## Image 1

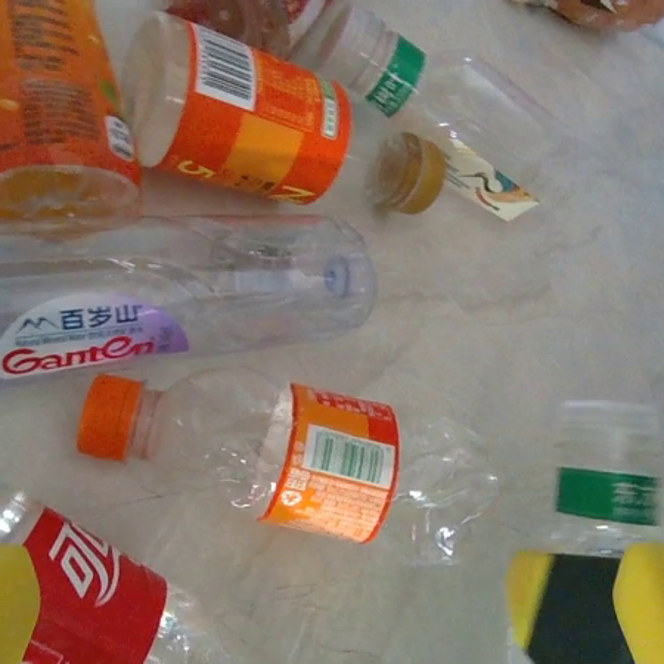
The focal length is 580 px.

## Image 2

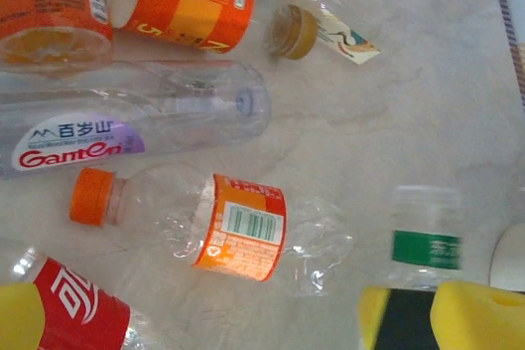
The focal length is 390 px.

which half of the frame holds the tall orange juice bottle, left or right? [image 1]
Left
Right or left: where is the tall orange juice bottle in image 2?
Left
